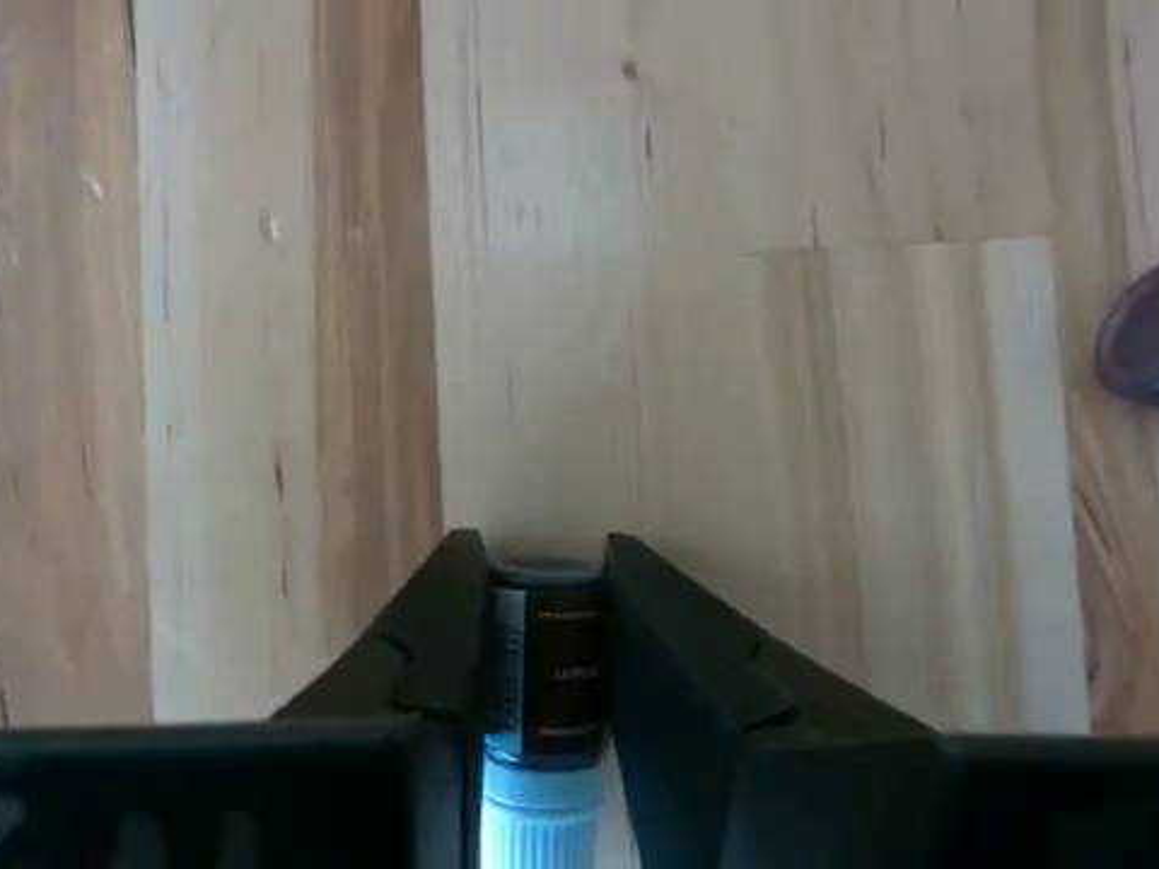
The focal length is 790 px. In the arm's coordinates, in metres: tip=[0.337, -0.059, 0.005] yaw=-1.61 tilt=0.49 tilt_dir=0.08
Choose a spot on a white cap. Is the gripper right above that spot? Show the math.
White cap: at (537, 800)
Spot straight below the gripper: (562, 577)
Gap right in the image ≈ -0.004 m
Gap up in the image ≈ -0.025 m
Image right, in the arm's axes = (cos(yaw), sin(yaw)) = (cos(-1.61), sin(-1.61)) = (-0.039, -0.999)
Image up, in the arm's axes = (-sin(yaw), cos(yaw)) = (0.999, -0.039)
Move = gap right × image right + gap up × image up = -0.004 × (-0.039, -0.999) + (-0.025) × (0.999, -0.039) = (-0.025, 0.005) m
Target = tip + move = (0.337, -0.059) + (-0.025, 0.005) = (0.312, -0.054) m
Length of the move = √((-0.025)² + 0.005²) = 0.025 m
Lined up (within 0.02 m)? 0.025 ≥ 0.02, so no
